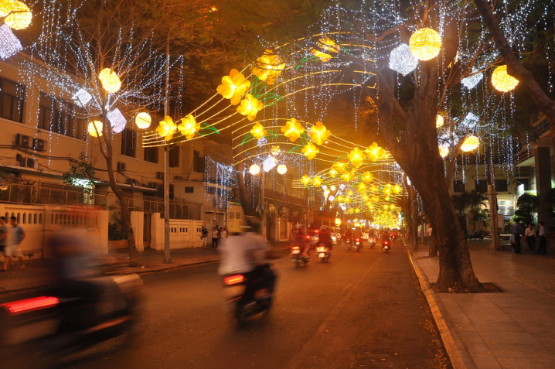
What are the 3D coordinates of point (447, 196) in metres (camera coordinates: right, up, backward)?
(4.27, -0.31, -12.07)

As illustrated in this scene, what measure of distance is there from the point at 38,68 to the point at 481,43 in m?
19.0

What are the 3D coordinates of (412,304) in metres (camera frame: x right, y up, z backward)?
(3.06, -2.72, -10.94)

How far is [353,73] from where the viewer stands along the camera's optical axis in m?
12.6

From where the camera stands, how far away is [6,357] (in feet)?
19.7

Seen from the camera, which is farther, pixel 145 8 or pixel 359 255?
pixel 359 255

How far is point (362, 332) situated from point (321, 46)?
670 centimetres

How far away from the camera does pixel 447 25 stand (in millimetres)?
12285

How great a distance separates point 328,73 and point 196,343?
37.6 ft

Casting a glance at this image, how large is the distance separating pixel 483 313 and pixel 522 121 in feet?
38.1

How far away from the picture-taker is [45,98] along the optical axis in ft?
76.7

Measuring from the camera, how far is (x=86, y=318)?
616cm

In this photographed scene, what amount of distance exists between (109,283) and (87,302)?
44cm

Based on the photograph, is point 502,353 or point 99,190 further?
point 99,190

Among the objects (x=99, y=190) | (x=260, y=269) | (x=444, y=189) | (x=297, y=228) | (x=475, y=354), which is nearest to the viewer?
(x=475, y=354)

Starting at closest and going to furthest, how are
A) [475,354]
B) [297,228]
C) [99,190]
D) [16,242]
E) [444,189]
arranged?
[475,354], [444,189], [16,242], [297,228], [99,190]

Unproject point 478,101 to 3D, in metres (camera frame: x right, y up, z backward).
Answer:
(7.55, 3.10, -18.08)

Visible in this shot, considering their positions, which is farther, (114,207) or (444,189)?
(114,207)

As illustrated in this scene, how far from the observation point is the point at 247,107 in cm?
1086

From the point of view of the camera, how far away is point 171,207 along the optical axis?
31.2m

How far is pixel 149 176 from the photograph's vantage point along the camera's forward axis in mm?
32467

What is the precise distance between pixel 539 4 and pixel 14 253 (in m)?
16.8

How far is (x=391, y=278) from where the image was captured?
54.0ft
